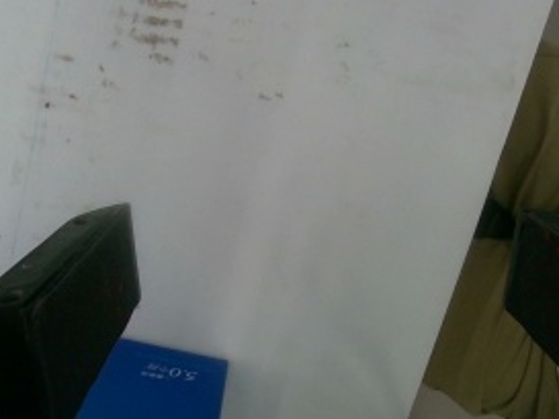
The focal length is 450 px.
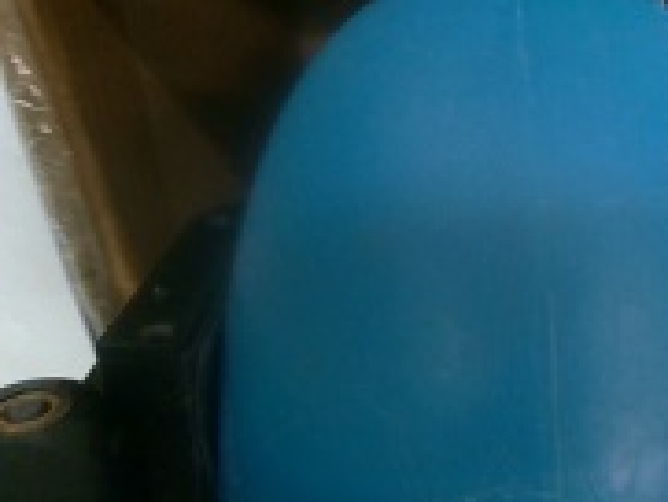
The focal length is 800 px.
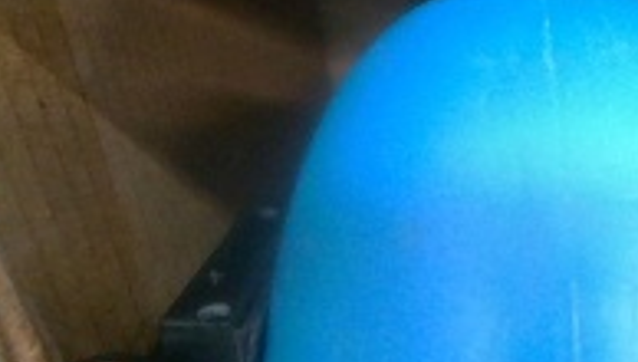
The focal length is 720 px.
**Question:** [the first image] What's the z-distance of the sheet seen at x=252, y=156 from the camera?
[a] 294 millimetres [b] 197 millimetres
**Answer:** [a] 294 millimetres

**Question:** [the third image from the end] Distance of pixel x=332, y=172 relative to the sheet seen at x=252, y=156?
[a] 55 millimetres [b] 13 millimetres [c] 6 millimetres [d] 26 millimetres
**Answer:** [a] 55 millimetres

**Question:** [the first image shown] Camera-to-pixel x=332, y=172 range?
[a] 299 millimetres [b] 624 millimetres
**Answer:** [a] 299 millimetres

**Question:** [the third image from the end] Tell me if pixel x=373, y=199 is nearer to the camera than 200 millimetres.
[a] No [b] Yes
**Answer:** [a] No

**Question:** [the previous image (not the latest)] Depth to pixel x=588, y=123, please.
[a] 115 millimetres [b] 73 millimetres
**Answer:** [b] 73 millimetres

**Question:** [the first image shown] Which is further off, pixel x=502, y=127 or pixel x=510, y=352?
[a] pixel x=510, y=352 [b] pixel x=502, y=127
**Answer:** [a] pixel x=510, y=352

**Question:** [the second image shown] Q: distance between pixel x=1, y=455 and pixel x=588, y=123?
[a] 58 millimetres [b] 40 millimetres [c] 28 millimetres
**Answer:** [a] 58 millimetres

